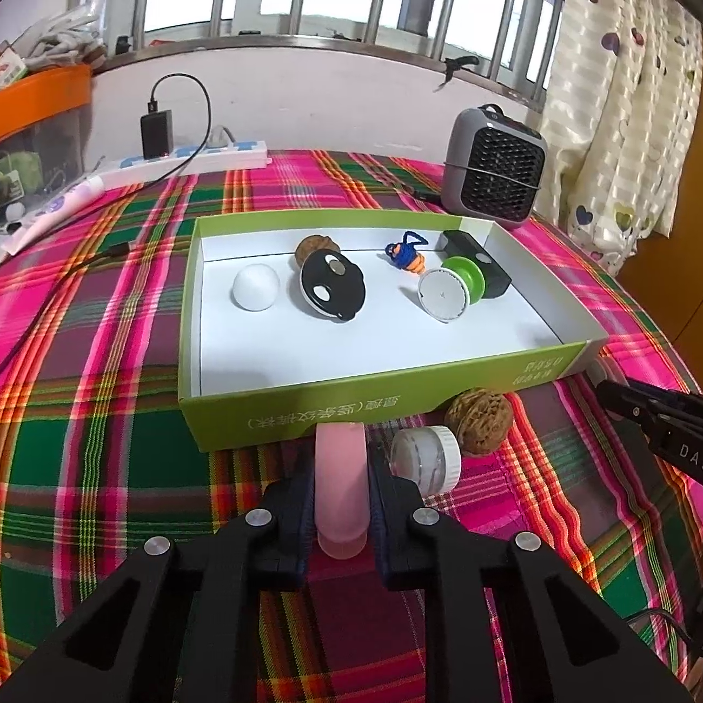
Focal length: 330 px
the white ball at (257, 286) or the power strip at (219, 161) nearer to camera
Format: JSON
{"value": "white ball"}
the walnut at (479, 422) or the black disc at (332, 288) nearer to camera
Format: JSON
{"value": "walnut"}
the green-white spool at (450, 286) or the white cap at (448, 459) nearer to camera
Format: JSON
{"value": "white cap"}
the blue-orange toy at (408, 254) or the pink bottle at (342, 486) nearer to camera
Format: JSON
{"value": "pink bottle"}
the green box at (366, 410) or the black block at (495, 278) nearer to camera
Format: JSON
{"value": "green box"}
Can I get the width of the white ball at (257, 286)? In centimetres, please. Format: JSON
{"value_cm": 2.6}
